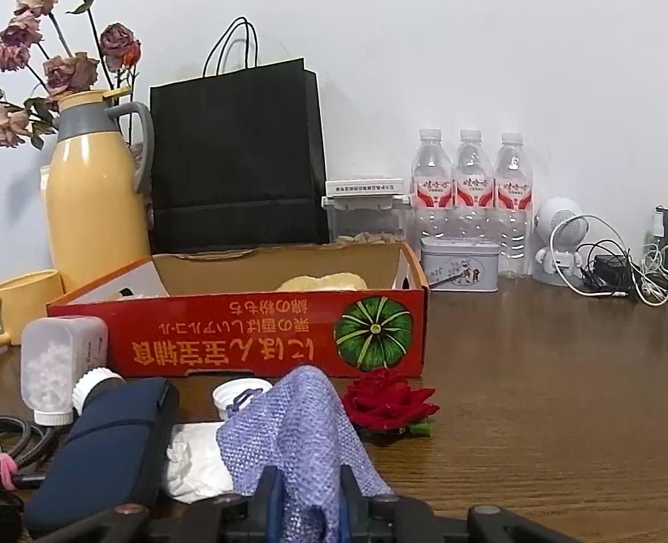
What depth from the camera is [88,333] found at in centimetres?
31.5

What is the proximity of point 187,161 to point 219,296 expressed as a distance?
0.40 m

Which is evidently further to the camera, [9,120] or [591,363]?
[9,120]

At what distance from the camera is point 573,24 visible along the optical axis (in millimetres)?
630

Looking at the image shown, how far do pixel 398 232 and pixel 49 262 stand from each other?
28.46 inches

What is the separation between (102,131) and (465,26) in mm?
568

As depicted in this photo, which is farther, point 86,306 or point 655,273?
point 655,273

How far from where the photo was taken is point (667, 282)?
599 millimetres

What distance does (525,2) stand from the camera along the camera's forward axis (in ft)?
2.09

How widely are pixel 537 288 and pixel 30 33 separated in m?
0.83

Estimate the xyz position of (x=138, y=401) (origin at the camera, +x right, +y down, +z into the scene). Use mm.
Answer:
(-115, 73, 247)

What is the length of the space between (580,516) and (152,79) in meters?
0.86

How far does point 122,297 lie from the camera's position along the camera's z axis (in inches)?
19.44

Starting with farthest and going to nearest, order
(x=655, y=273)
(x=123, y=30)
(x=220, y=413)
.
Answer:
(x=655, y=273) > (x=123, y=30) > (x=220, y=413)

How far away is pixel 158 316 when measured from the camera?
0.35 meters

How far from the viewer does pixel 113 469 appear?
186mm

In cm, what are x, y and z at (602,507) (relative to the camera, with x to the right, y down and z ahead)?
(14.3, 11.3, 18.8)

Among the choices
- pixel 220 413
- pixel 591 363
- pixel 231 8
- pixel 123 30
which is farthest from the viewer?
pixel 231 8

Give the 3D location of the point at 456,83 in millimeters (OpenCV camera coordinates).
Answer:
(196, -308, 687)

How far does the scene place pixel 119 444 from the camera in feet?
0.68

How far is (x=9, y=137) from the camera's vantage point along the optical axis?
0.56 meters

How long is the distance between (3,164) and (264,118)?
0.66 metres

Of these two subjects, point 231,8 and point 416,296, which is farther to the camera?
point 231,8
